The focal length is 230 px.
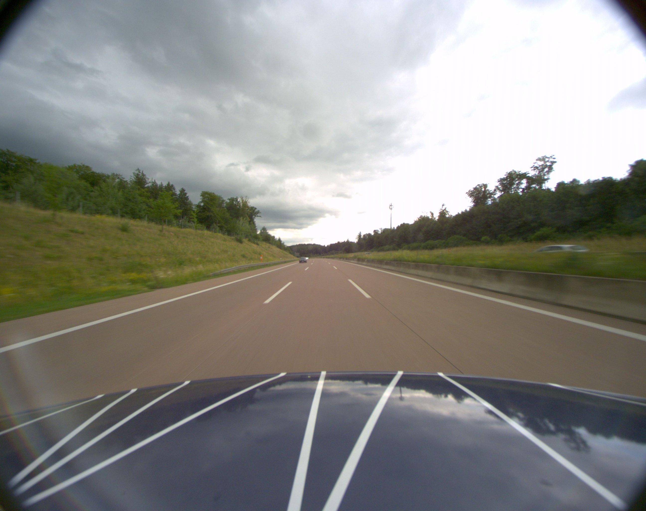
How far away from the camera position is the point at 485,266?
9106 mm

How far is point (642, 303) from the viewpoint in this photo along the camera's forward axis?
176 inches

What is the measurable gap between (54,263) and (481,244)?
6504 cm

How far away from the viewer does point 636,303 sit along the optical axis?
4.57m

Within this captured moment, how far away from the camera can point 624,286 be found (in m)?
4.88

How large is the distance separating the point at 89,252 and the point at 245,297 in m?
14.8

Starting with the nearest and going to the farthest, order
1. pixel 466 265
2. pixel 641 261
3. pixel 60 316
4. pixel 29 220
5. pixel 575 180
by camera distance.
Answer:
pixel 641 261, pixel 60 316, pixel 466 265, pixel 29 220, pixel 575 180

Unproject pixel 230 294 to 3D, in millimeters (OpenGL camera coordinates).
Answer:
(-4297, -1679, -10404)

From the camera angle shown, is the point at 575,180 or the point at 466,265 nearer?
the point at 466,265

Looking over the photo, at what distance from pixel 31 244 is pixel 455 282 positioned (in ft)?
78.8

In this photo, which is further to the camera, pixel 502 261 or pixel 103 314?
pixel 502 261

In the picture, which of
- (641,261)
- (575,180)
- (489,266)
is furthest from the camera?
(575,180)

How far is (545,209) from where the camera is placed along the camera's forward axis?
42296mm

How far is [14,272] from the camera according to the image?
10.8 m

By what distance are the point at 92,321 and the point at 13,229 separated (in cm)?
1538

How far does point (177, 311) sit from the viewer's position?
24.5 ft

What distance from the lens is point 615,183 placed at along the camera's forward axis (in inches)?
1231

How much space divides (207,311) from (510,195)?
7363cm

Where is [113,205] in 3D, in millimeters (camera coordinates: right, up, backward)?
(-32127, 8039, -34580)

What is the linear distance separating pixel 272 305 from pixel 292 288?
404cm

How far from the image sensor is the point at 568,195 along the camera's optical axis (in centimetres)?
3955

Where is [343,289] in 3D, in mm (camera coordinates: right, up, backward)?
(927, -1486, -10929)
